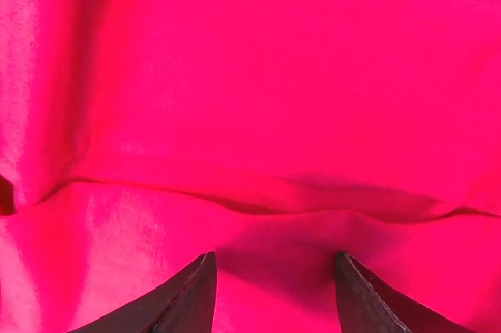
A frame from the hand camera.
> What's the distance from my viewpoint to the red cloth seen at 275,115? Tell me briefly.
The red cloth seen at 275,115 sits about 12.5 cm away.
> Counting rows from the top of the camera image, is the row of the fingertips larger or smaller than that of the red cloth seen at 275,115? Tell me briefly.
The row number is larger for the fingertips.
